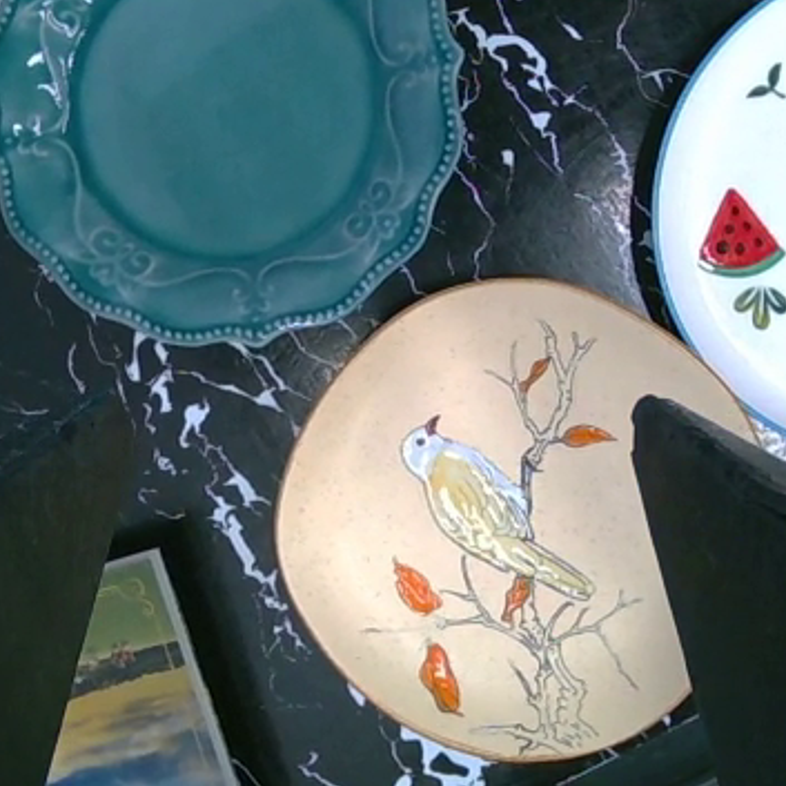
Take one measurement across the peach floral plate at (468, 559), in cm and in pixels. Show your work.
Actual size ≈ 20.1 cm
Edges: (446, 742), (563, 285)
Size in pixels = √((563 − 446)² + (742 − 285)²) = 472 px
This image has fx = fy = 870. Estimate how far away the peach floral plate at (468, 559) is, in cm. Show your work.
Distance from the camera = focal length × actual size / size in pixels = 870 × 20.1 / 472 = 37.0 cm
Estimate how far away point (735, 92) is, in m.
0.354
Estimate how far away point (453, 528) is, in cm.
37.7
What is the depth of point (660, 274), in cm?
35.1
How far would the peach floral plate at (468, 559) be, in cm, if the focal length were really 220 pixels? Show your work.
Distance from the camera = focal length × actual size / size in pixels = 220 × 20.1 / 472 = 9.4 cm
